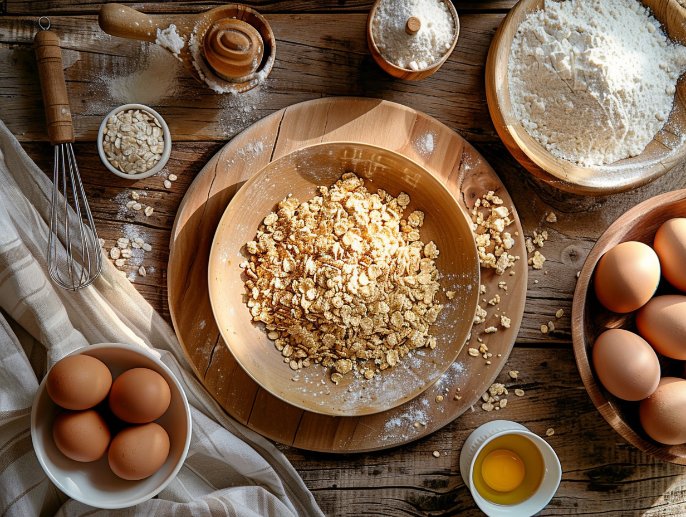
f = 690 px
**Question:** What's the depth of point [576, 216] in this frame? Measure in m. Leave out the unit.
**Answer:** 0.688

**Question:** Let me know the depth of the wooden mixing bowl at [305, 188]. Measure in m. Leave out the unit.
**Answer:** 0.657

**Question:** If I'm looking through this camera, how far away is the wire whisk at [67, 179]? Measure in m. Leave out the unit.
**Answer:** 0.665

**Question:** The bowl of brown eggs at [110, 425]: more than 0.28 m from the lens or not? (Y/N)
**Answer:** Y

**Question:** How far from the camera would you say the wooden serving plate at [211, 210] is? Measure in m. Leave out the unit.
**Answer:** 0.642

